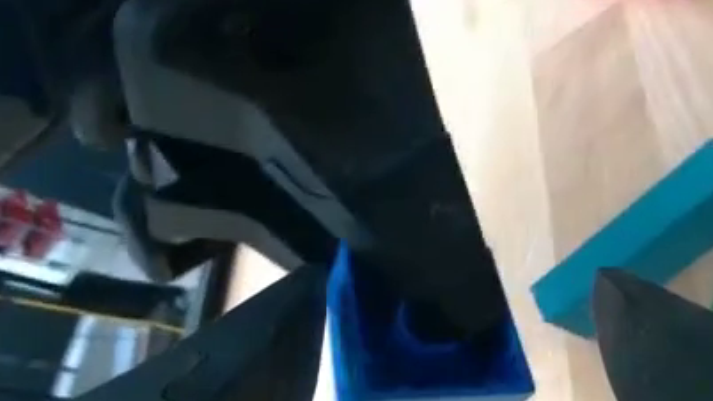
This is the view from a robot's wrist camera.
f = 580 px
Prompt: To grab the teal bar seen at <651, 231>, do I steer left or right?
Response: Right.

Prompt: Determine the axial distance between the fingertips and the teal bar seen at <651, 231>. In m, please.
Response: 0.054 metres.

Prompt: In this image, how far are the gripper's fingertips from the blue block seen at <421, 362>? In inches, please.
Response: 0.6 inches.

